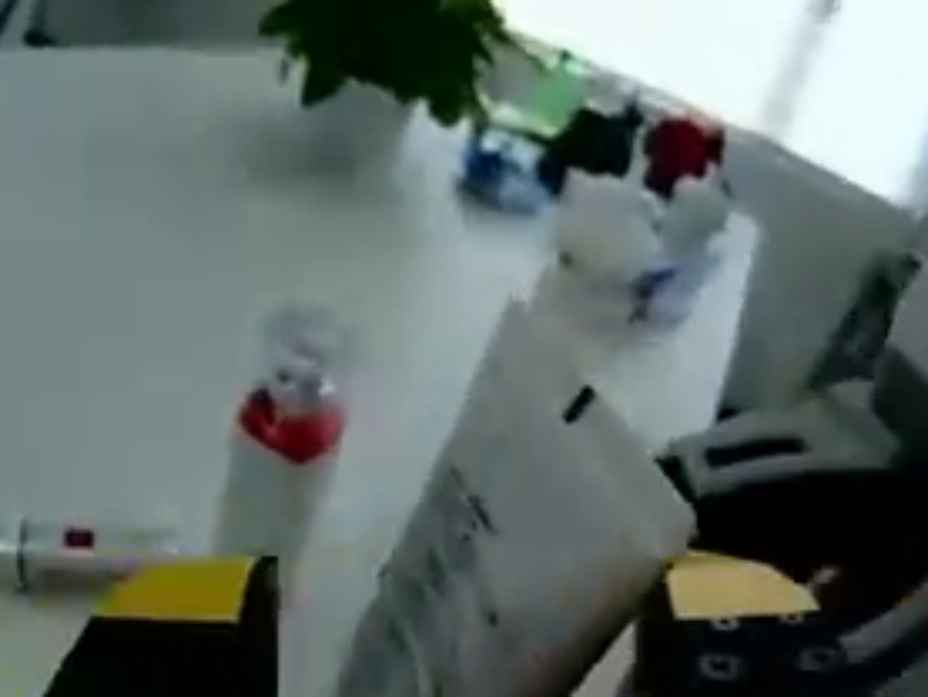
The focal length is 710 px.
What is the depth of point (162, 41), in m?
2.852
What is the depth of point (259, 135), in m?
1.007
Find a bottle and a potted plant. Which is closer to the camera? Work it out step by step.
Bottle: at (286, 433), depth ≈ 27.8 cm
Potted plant: at (390, 31), depth ≈ 89.6 cm
Compare the depths: 27.8 < 89.6
Answer: bottle
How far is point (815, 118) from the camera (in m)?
1.986
